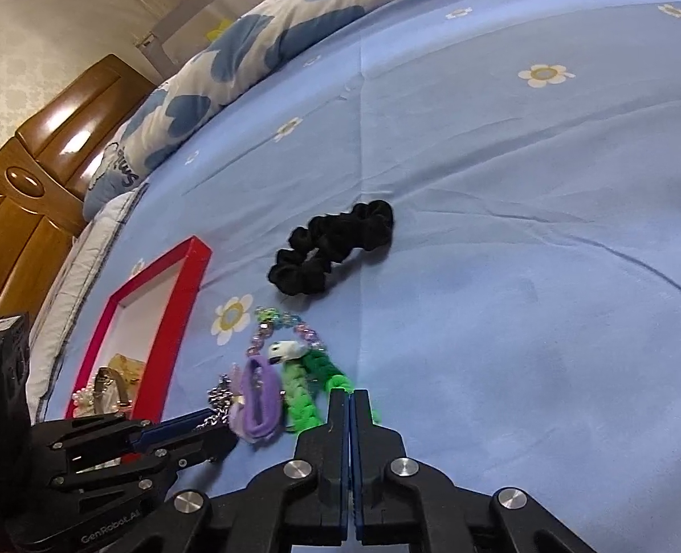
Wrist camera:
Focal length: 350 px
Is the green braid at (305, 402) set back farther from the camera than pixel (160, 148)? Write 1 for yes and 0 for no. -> 0
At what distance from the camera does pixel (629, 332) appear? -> 10.6cm.
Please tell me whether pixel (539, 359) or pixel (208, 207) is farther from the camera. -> Pixel (208, 207).
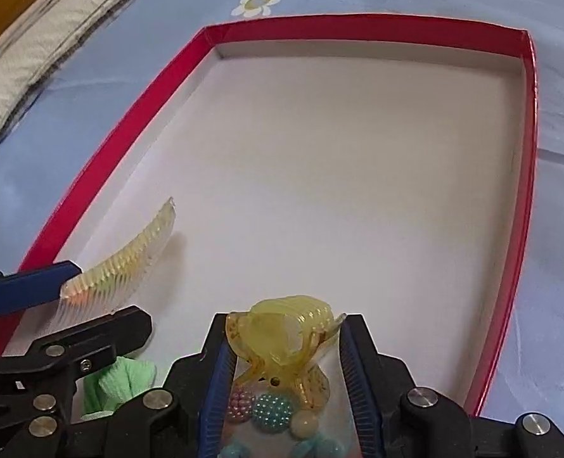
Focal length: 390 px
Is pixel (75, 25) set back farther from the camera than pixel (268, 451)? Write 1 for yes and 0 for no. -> 1
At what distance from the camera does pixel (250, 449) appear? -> 12.2cm.
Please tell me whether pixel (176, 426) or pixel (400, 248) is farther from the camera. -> Pixel (400, 248).
